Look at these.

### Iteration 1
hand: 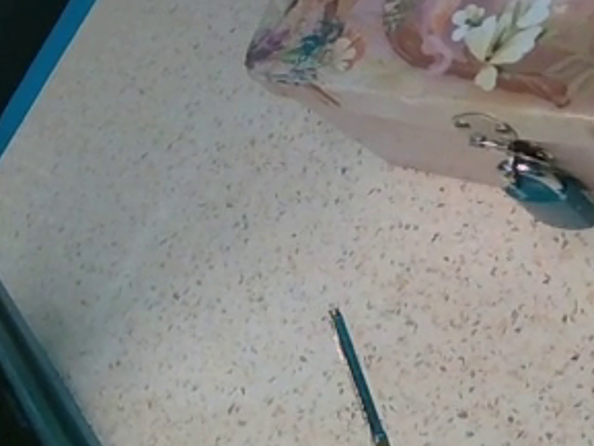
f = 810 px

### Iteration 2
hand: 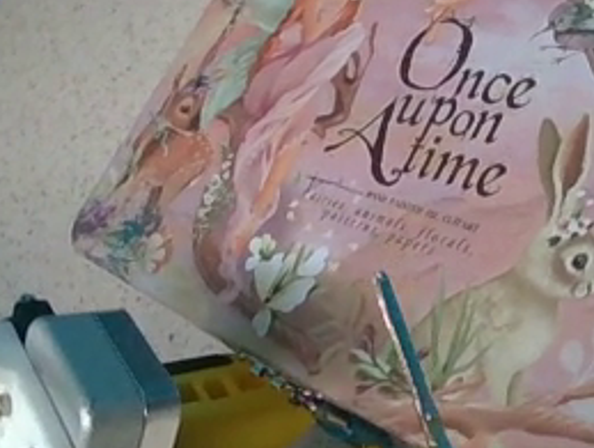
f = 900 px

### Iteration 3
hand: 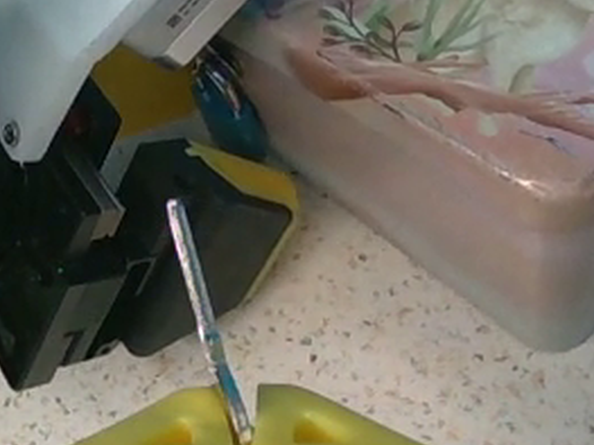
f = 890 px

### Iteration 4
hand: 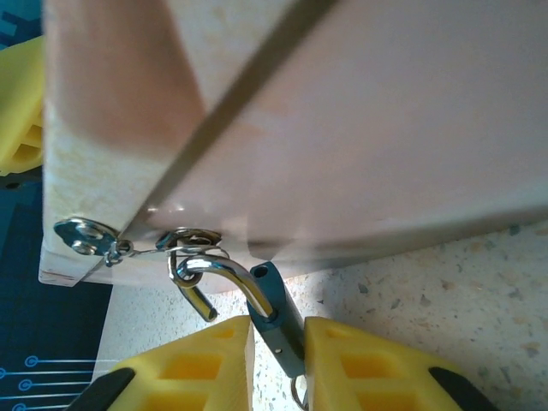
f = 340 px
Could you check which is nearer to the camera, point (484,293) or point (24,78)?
point (484,293)

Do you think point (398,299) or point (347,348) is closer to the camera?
point (347,348)

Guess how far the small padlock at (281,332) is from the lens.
9.3 centimetres

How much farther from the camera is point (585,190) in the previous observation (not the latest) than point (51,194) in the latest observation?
11.5 centimetres

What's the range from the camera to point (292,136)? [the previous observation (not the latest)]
26.2 centimetres

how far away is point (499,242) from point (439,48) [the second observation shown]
7.7 centimetres

